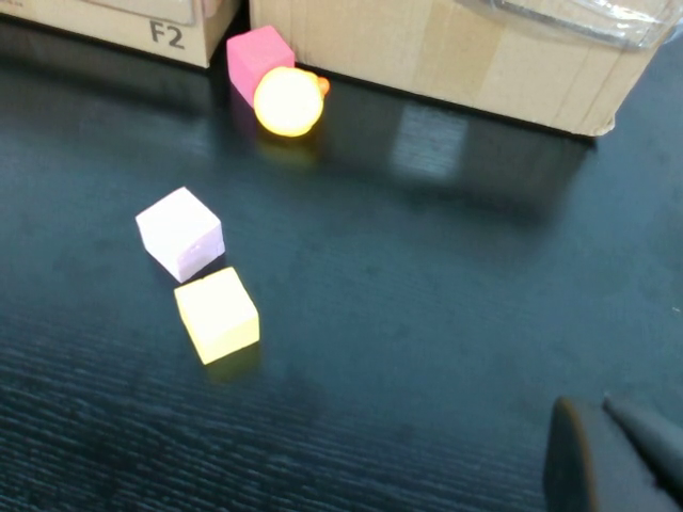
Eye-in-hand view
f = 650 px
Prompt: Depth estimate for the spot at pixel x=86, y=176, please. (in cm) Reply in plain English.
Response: Close to 43.1 cm.

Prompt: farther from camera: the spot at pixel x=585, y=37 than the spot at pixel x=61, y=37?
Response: no

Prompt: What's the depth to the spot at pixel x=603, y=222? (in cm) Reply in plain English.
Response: Roughly 45.8 cm.

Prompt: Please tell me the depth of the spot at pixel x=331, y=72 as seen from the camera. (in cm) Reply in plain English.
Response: Depth: 50.5 cm.

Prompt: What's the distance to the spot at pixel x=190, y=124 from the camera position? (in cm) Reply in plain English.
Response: Approximately 46.4 cm.

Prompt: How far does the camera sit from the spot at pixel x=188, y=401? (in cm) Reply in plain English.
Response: About 36.1 cm from the camera.

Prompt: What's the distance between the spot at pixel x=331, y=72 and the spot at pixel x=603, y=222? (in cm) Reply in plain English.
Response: The distance is about 23.2 cm.

